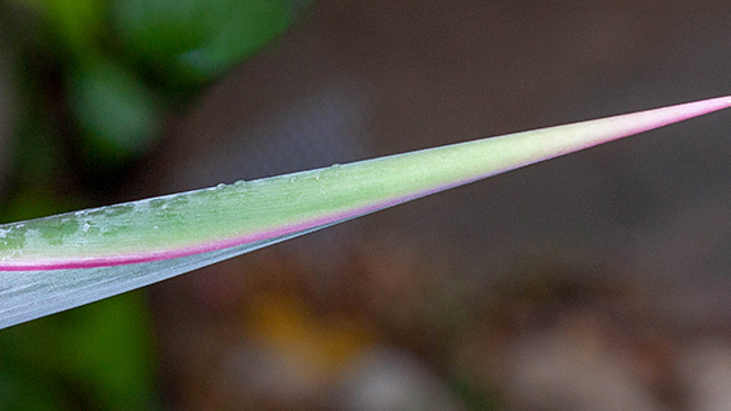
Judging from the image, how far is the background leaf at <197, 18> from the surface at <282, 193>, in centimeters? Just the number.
25.5
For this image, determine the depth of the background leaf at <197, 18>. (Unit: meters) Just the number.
0.707
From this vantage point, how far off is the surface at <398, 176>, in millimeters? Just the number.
464
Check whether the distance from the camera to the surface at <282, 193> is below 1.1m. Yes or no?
Yes
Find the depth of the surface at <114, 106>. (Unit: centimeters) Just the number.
72.8
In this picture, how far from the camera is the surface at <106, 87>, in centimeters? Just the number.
72.9
